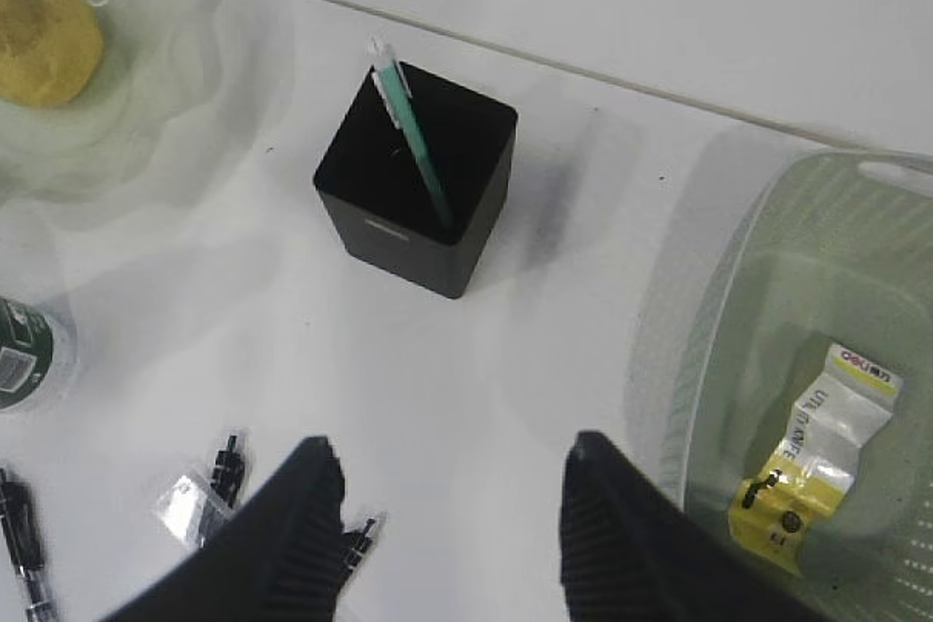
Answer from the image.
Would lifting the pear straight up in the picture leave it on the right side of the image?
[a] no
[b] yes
[a] no
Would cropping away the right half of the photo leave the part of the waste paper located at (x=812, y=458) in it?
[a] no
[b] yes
[a] no
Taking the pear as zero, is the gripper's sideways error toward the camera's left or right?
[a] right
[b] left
[a] right
